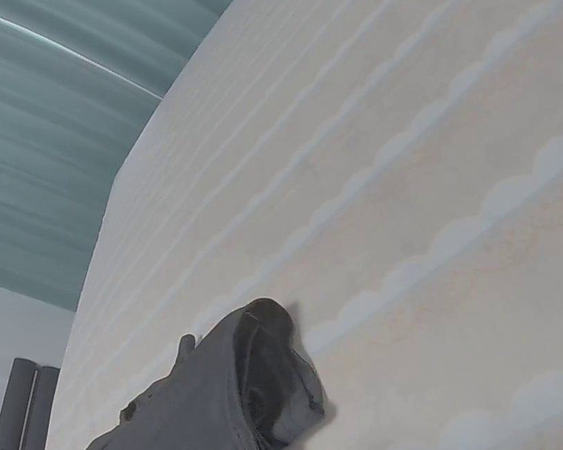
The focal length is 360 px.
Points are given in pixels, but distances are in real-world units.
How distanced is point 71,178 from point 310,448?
1.926 m

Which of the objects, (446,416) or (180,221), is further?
(180,221)

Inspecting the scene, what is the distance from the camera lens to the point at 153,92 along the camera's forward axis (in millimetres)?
1544

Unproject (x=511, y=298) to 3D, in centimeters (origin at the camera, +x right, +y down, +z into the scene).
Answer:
(8.5, 2.3, 12.1)

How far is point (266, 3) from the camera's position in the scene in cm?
68.4

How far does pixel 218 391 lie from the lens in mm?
169

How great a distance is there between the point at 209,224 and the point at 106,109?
1.466 m

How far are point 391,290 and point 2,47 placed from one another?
181.3 centimetres

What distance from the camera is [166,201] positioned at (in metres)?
0.554

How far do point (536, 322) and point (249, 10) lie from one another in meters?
0.869

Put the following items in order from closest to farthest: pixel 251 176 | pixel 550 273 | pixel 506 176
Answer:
pixel 550 273 < pixel 506 176 < pixel 251 176

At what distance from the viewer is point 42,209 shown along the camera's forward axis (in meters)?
1.765

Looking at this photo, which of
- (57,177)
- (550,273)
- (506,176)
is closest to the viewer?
(550,273)

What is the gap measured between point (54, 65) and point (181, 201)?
4.516ft

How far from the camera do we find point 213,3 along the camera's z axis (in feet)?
4.487

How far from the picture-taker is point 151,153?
913 mm

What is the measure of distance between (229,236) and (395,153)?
167mm

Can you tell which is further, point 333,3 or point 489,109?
point 333,3

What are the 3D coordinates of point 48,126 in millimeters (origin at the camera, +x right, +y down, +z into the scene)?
(-1058, -513, 1519)

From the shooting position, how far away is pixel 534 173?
138mm

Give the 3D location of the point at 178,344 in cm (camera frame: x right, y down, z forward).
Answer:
(-9.4, 10.6, 30.7)

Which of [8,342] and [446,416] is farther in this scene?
[8,342]

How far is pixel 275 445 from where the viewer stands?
0.505ft
